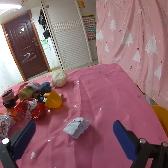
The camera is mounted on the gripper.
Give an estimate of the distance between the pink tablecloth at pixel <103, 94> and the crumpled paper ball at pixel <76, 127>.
119 millimetres.
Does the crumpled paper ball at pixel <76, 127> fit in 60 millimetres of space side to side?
Yes.
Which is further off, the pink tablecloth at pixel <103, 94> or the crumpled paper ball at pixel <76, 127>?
The pink tablecloth.
